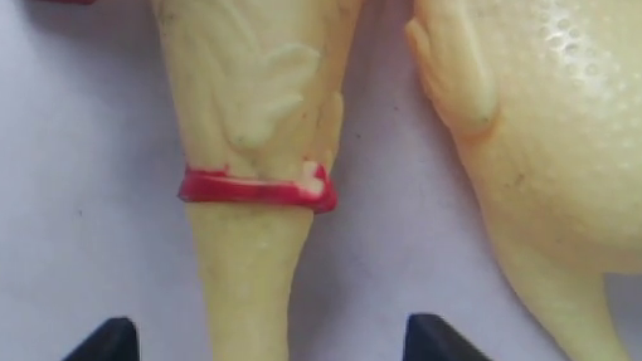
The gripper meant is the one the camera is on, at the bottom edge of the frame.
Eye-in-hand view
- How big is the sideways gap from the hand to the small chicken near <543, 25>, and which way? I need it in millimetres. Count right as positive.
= 81
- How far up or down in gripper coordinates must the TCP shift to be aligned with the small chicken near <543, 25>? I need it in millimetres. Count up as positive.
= 54
